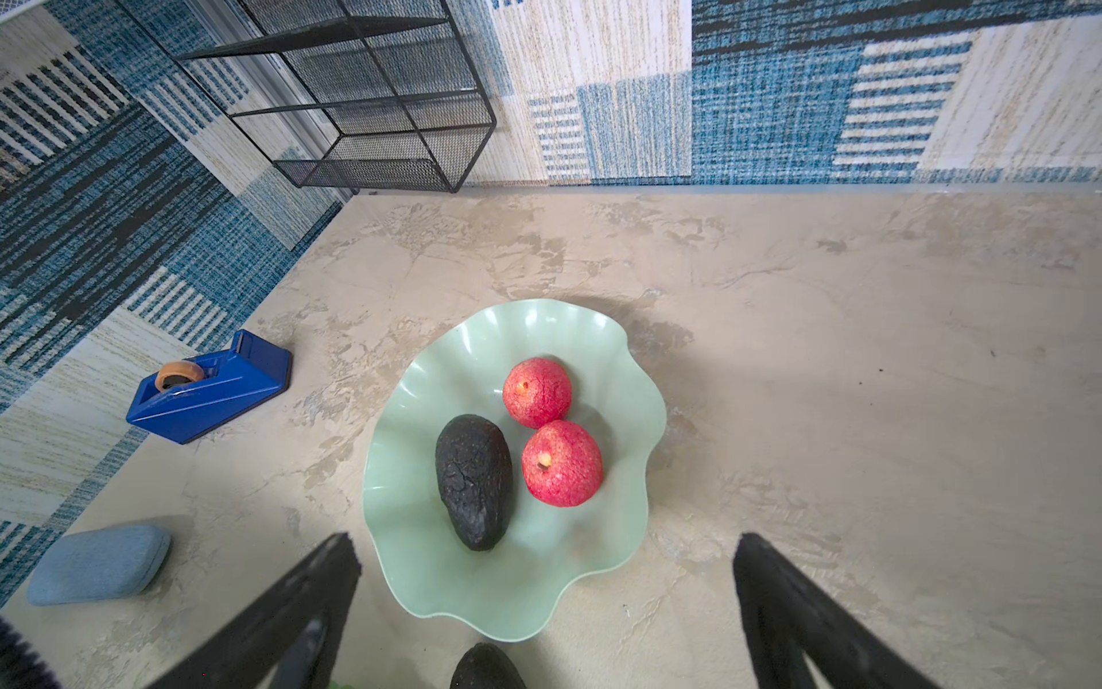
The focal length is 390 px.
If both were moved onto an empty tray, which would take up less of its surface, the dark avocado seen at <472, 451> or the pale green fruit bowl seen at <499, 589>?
The dark avocado.
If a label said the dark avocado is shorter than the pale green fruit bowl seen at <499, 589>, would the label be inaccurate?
No.
